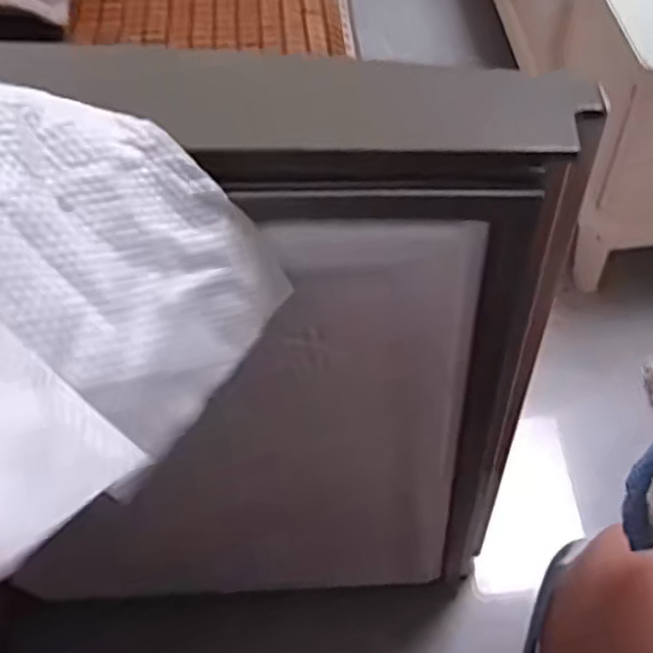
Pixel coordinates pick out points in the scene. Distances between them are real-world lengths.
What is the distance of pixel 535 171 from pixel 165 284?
0.540 ft

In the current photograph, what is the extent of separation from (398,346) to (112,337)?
0.172 metres

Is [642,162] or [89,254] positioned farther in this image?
[642,162]

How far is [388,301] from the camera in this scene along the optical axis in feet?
1.234

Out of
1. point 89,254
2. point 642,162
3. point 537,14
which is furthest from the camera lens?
point 537,14

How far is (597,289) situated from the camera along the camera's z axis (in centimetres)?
108.1

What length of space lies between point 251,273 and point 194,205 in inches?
1.55

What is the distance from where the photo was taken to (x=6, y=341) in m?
0.241

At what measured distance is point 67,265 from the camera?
0.923ft

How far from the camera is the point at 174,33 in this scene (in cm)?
88.6

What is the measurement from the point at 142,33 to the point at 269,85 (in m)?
0.582

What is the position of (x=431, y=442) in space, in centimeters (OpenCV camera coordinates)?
(7.9, 8.2, 49.6)

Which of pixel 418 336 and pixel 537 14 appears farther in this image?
pixel 537 14

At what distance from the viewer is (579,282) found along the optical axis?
42.66 inches

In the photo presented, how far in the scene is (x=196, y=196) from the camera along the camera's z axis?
302 mm

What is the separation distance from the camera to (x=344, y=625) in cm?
88.2

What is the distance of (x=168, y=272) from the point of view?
0.991ft

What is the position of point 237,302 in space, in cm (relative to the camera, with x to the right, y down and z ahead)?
(-3.6, -1.2, 32.2)

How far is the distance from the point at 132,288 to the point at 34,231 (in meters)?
0.040

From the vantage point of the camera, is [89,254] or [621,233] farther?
[621,233]

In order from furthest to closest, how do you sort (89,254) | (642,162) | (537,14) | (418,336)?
(537,14)
(642,162)
(418,336)
(89,254)

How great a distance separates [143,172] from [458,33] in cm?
137.5

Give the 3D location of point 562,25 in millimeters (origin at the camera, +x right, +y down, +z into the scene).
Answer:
(377, -481, 1025)
